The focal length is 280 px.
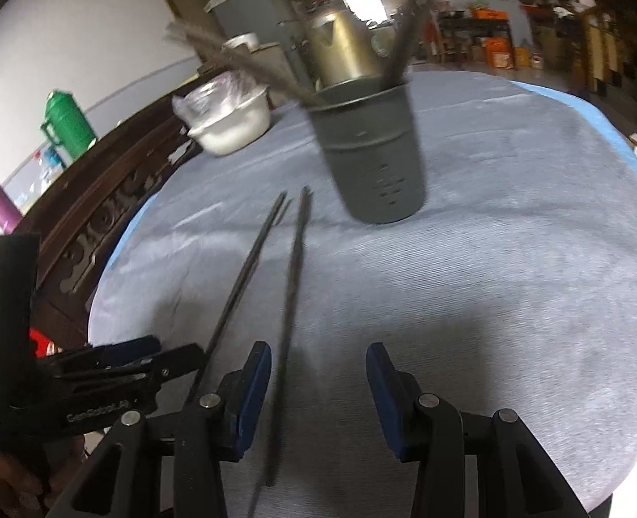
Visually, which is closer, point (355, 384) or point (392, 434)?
point (392, 434)

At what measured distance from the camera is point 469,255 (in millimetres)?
155

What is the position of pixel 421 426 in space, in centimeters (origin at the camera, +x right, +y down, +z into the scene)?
(3.0, 4.9, 6.6)

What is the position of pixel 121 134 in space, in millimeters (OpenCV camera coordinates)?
(-441, -288, 455)

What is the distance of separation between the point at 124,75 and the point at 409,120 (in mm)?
2090

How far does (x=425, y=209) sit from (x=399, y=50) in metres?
0.12

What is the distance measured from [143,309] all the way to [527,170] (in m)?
0.41

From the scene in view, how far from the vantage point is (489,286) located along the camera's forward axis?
136 millimetres

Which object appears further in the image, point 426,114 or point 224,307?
point 426,114

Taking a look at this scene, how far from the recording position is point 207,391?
0.516 ft

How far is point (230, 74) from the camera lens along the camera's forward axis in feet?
1.36

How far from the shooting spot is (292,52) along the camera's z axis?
2.15 metres

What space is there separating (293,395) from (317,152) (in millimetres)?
294

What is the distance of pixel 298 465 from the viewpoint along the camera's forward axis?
10.9 cm

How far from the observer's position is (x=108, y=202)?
0.45 metres

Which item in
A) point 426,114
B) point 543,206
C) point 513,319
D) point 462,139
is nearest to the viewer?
point 513,319

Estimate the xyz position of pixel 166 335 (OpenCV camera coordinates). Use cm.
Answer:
(-13.5, 6.6, 21.0)

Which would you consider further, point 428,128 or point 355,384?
point 428,128

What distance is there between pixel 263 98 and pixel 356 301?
48.1 centimetres

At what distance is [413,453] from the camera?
5.8 cm

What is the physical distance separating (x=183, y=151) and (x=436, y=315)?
73.9 centimetres

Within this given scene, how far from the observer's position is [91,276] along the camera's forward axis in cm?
40.7

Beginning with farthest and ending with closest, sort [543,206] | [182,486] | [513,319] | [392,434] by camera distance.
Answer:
[543,206] → [513,319] → [392,434] → [182,486]
